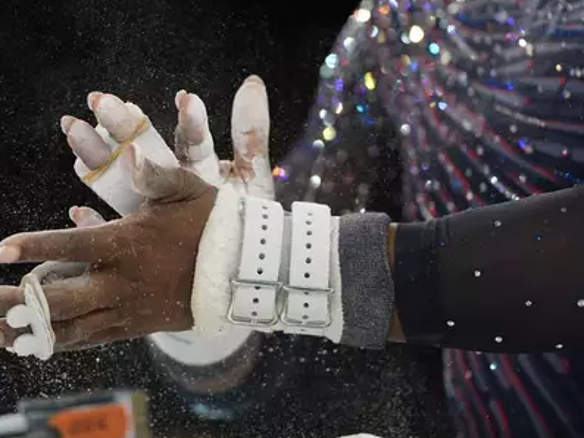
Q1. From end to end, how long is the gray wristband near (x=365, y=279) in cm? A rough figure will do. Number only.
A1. 8

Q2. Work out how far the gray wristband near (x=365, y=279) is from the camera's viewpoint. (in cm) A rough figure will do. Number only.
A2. 90

